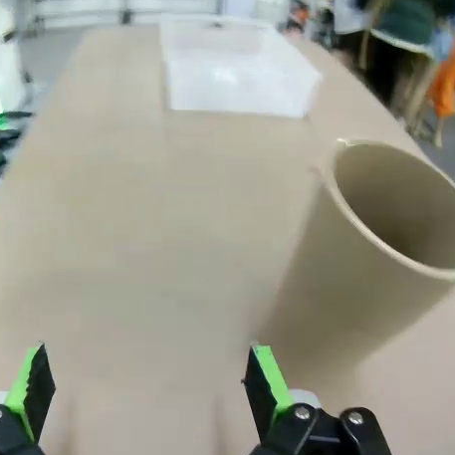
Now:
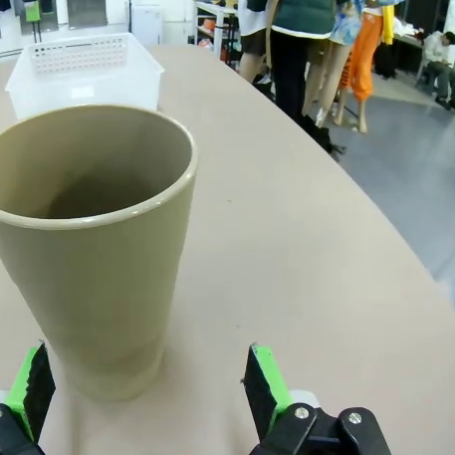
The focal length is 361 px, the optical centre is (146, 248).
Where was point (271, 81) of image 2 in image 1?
hidden
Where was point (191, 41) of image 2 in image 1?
[281, 27]
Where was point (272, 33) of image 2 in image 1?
[370, 37]
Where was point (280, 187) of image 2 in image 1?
hidden
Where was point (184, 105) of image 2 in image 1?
[323, 109]
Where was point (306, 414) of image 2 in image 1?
on the gripper
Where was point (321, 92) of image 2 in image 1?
[405, 101]
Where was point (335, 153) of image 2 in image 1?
hidden
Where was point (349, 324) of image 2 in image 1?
out of view
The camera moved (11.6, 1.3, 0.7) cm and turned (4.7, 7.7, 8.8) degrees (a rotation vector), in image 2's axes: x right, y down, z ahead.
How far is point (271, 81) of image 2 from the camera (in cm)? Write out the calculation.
In image 1: hidden, so can't triangulate
Depth by eye ≈ 262.6 cm
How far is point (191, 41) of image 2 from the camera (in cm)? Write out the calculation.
In image 1: (281, 27)
Lens distortion: too large to triangulate
Depth by eye ≈ 317.1 cm
